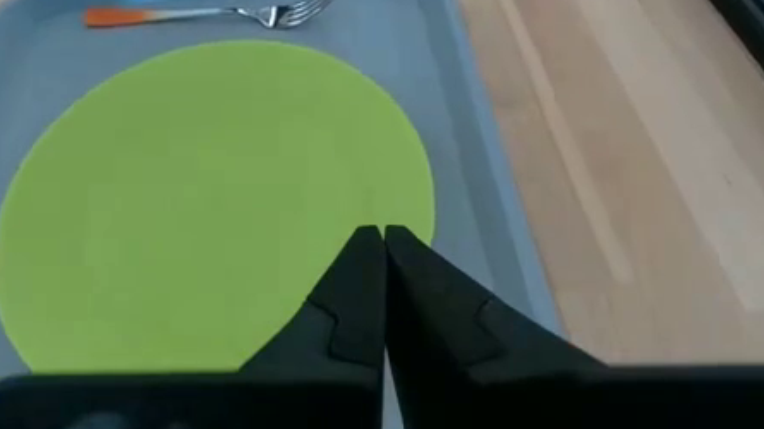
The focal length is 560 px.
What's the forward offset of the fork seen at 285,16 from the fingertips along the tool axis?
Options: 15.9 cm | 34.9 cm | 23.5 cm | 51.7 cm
34.9 cm

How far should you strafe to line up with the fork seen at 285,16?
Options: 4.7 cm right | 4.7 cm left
4.7 cm left

